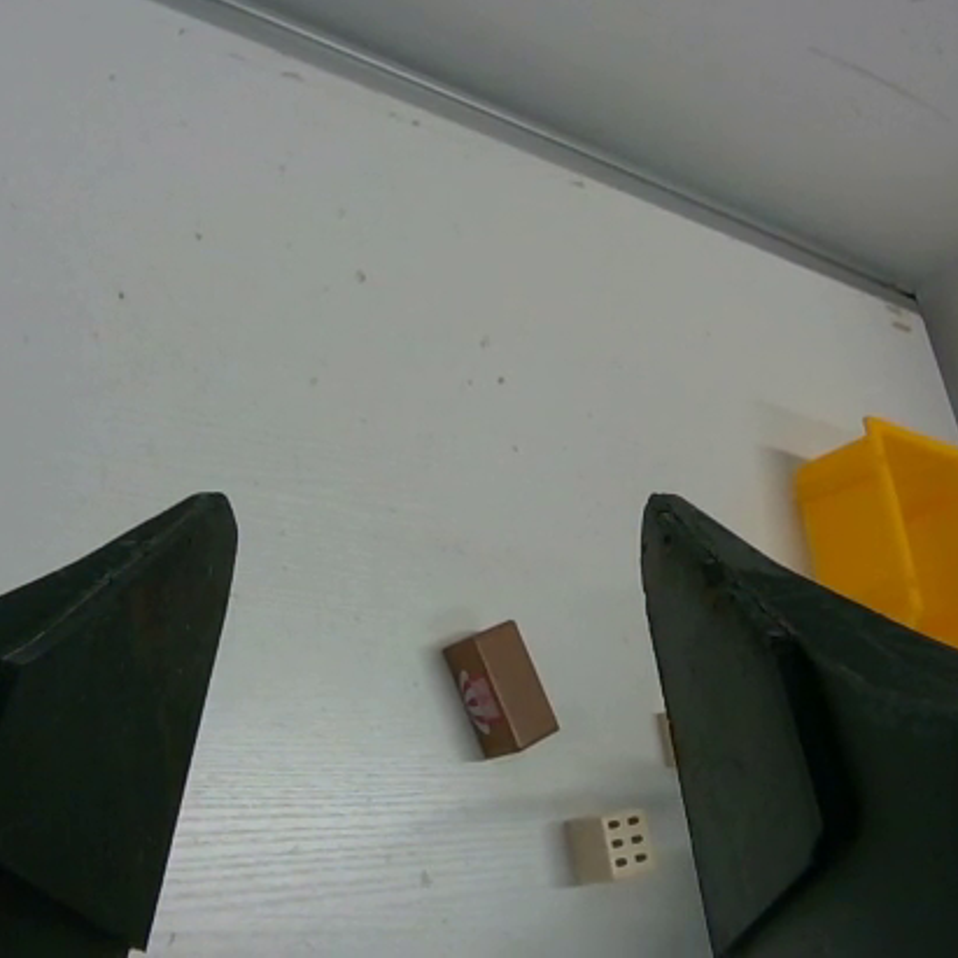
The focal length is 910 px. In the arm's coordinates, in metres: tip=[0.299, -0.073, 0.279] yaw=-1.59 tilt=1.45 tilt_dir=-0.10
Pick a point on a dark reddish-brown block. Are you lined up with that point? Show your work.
Dark reddish-brown block: at (511, 714)
Spot straight below the gripper: (85, 770)
Gap right in the picture ≈ 0.177 m
Gap up in the picture ≈ 0.036 m
Picture right, in the arm's axes = (cos(yaw), sin(yaw)) = (cos(-1.59), sin(-1.59)) = (-0.019, -1.000)
Picture up, in the arm's axes = (-sin(yaw), cos(yaw)) = (1.000, -0.019)
Move = gap right × picture right + gap up × picture up = 0.177 × (-0.019, -1.000) + 0.036 × (1.000, -0.019) = (0.033, -0.178) m
New position = tip + move = (0.299, -0.073) + (0.033, -0.178) = (0.332, -0.251) m
Distance to move = √(0.033² + (-0.178)²) = 0.181 m
Lined up (within 0.02 m)? 0.181 ≥ 0.02, so no
